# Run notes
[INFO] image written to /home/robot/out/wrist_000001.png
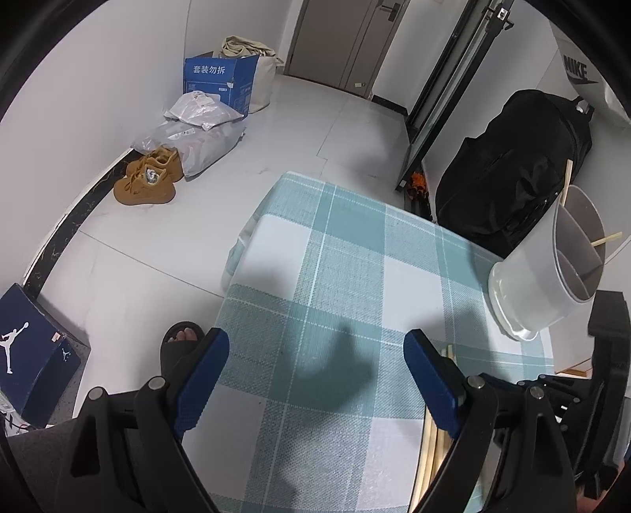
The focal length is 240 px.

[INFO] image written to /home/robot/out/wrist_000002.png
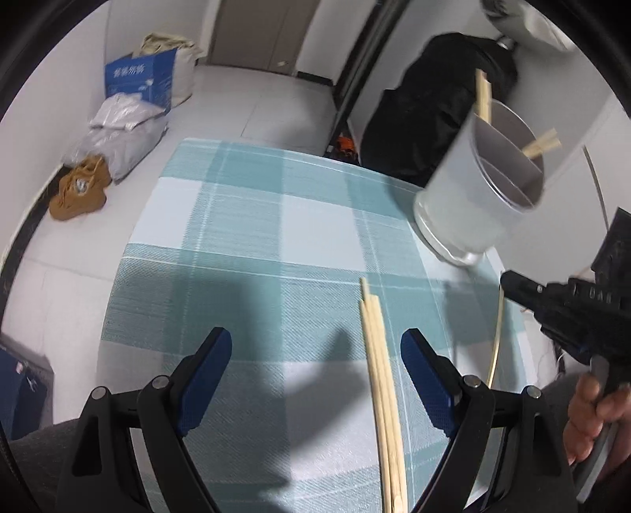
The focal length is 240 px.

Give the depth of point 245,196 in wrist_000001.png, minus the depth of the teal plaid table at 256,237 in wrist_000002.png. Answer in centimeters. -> 60.7 cm
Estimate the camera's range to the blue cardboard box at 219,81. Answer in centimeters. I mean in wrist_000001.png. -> around 76.3 cm
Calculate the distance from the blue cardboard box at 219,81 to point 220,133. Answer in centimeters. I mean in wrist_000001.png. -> around 29.1 cm
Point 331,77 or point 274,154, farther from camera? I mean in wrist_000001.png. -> point 331,77
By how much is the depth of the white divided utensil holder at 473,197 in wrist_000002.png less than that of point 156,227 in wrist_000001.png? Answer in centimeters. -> 45.2 cm
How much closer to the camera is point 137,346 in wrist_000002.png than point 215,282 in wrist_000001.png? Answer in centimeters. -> 49.3 cm
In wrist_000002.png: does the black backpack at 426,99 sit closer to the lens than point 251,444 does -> no
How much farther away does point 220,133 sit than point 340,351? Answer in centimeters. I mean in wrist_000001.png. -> around 62.8 cm
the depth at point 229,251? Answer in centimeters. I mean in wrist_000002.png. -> around 16.4 cm
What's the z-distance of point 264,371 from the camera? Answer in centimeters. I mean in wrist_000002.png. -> around 13.1 cm
